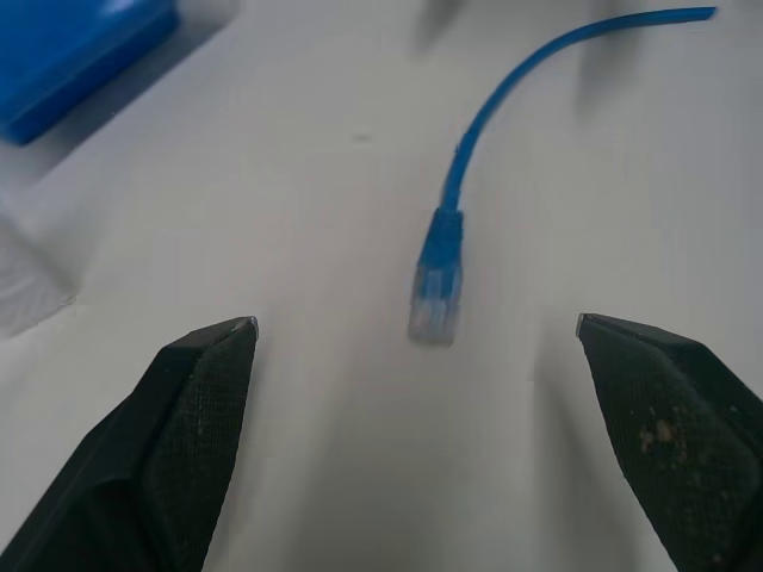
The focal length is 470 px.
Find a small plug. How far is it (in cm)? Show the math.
Position in the image: (435, 297)
Endpoints: (416, 274), (461, 279)
Apparent size = √((461 - 416)² + (279 - 274)²) = 45 px
Real size ≈ 1.2 cm
Distance = focal length × real size / apparent size = 470 × 1.2 / 45 = 12.5 cm
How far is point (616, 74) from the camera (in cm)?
18.0
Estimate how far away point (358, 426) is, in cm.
11.1
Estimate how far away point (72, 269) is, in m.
0.15
